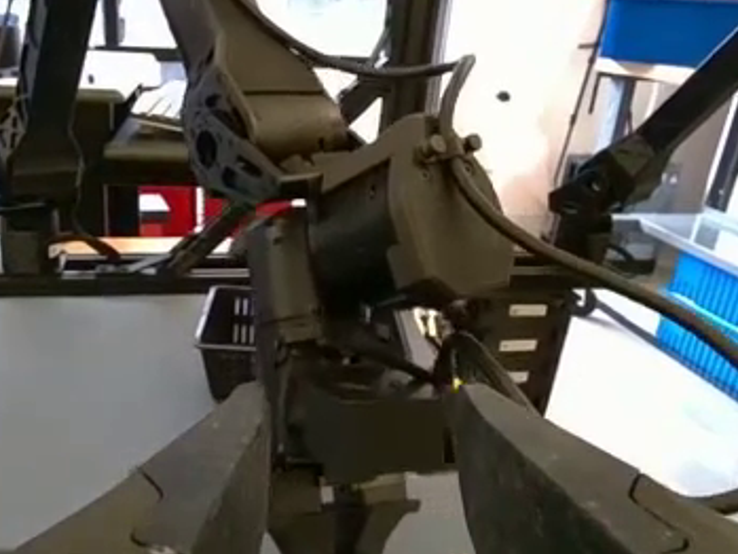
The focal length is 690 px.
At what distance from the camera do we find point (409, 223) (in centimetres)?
26.0

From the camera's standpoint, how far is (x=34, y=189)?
23.28 inches

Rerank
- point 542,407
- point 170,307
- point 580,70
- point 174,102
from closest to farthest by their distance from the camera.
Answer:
point 170,307 < point 542,407 < point 174,102 < point 580,70

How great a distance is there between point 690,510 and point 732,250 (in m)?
2.900

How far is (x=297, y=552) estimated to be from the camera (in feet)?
0.964

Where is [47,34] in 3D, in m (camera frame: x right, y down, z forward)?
(-0.244, -0.184, 0.497)

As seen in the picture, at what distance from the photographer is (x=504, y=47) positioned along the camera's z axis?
3353 millimetres

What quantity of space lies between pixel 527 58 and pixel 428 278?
3360mm

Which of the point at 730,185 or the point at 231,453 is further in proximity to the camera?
the point at 730,185

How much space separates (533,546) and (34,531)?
0.357 metres

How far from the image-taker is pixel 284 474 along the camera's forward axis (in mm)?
292

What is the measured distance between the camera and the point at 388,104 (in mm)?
675

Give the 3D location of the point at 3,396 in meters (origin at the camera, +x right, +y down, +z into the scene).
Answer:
(-0.265, 0.087, 0.463)

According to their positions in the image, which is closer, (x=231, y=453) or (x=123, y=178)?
(x=231, y=453)

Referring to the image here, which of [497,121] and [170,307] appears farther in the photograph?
[497,121]

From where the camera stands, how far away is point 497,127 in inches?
136.82

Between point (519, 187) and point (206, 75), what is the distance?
3.352 meters

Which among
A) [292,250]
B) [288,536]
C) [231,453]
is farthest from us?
[292,250]

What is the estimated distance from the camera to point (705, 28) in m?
2.326

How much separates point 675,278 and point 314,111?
2.718 m

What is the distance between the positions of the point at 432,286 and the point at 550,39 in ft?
11.083

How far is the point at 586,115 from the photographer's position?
347.1cm

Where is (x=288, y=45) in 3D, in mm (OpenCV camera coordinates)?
(-44, -123, 364)
